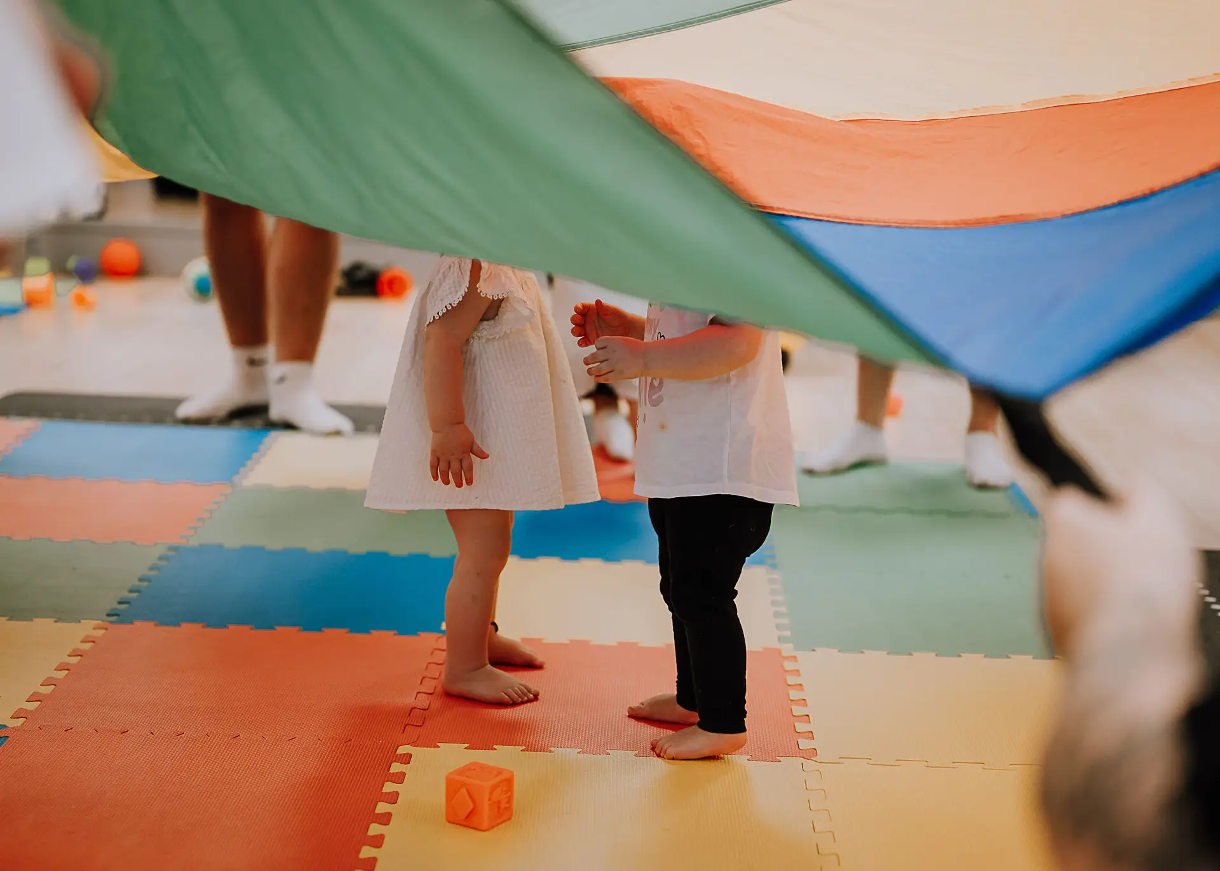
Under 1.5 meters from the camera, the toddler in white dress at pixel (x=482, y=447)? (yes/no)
No
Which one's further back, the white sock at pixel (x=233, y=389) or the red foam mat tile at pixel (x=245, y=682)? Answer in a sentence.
Depth comparison of the white sock at pixel (x=233, y=389) and the red foam mat tile at pixel (x=245, y=682): the farther is the white sock.
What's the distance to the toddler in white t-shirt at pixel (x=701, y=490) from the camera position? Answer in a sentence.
Seen from the camera, the toddler in white t-shirt at pixel (x=701, y=490) lies at a depth of 2.56 meters.
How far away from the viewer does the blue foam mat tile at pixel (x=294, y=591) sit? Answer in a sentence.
The picture puts the blue foam mat tile at pixel (x=294, y=591) at a depth of 3.24 meters.
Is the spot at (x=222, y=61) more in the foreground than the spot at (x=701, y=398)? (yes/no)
Yes
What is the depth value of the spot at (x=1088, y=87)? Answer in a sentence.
The spot at (x=1088, y=87) has a depth from the camera of 2.58 meters.
